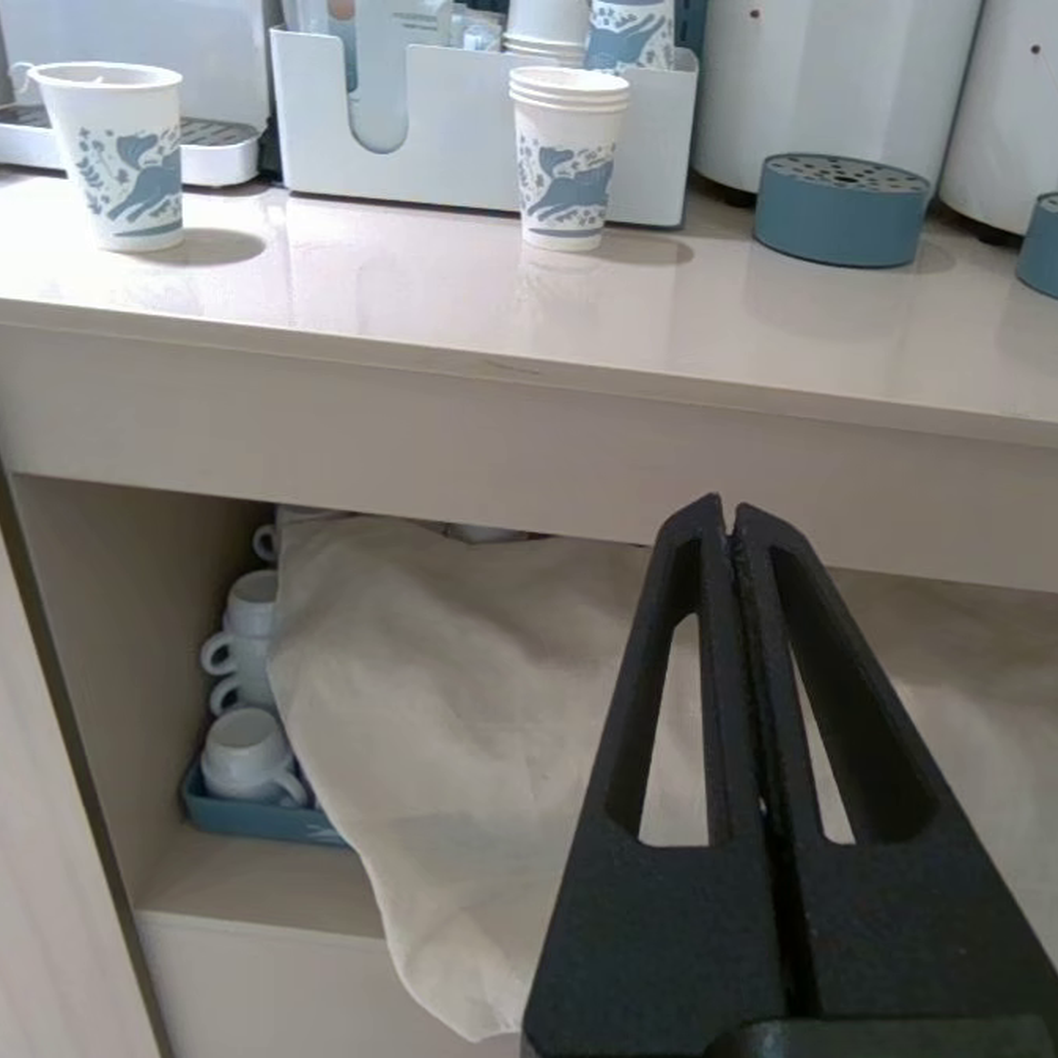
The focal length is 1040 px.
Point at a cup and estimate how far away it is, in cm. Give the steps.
Position in the image: (572, 99)
Edge pixels: (517, 159), (613, 159)
Apparent size = 613 - 517 = 96 px
Physical size ≈ 5.9 cm
Distance from the camera = focal length * physical size / apparent size = 1040 * 5.9 / 96 = 63.9 cm
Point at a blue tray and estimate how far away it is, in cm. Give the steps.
Position in the image: (222, 816)
Edge pixels: (182, 789), (320, 845)
Apparent size = sqrt((320 - 182)^2 + (845 - 789)^2) = 149 px
Physical size ≈ 12.4 cm
Distance from the camera = focal length * physical size / apparent size = 1040 * 12.4 / 149 = 86.6 cm
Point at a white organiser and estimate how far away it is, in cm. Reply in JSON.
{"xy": [446, 167], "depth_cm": 70.2}
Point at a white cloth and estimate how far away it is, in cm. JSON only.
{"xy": [446, 639], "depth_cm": 82.3}
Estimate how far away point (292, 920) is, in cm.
81.6
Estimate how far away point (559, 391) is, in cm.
52.0
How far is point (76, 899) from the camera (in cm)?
77.5
